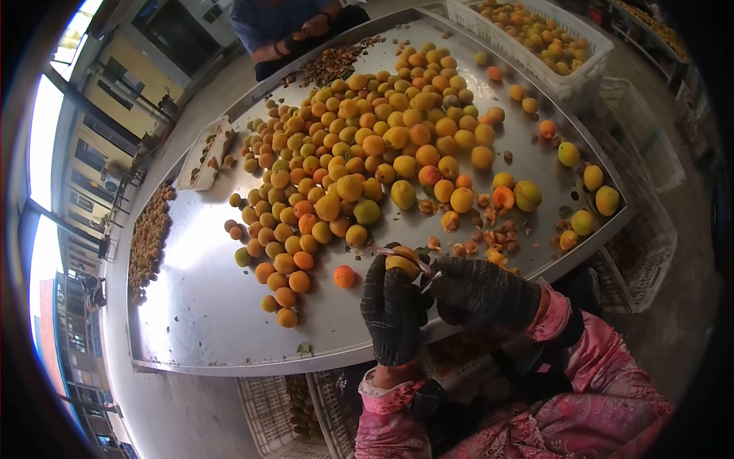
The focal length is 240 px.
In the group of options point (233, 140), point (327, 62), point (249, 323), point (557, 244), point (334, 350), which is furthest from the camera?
point (233, 140)

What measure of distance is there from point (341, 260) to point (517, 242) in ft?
1.11

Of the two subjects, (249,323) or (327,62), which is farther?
(327,62)

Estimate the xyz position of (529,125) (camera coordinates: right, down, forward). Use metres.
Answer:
(0.349, -0.204, 0.403)

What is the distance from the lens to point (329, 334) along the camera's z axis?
40.1 cm

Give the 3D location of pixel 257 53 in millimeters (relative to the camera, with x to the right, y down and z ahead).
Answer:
(-476, -684, 711)

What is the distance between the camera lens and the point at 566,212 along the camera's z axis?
32.1 cm

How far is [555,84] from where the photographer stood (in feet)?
1.09

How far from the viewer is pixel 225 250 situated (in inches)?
22.59

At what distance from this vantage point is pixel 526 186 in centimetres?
32.4

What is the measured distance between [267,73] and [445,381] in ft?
4.01

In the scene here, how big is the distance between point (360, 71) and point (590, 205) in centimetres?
72.3

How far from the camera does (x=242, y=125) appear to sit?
785 mm

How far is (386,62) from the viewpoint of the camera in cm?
62.0

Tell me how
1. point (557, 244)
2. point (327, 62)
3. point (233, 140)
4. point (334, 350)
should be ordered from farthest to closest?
point (233, 140) → point (327, 62) → point (334, 350) → point (557, 244)

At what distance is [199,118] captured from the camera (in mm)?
1934

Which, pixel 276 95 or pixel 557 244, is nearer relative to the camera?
pixel 557 244

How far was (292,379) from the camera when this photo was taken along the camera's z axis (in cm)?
72.9

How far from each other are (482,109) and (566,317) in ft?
1.48

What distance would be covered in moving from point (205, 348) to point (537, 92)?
3.617ft

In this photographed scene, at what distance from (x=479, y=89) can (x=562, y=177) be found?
29.0 centimetres

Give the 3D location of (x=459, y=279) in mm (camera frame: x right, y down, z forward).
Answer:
(88, 62, 221)

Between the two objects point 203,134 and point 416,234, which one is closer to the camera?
point 416,234
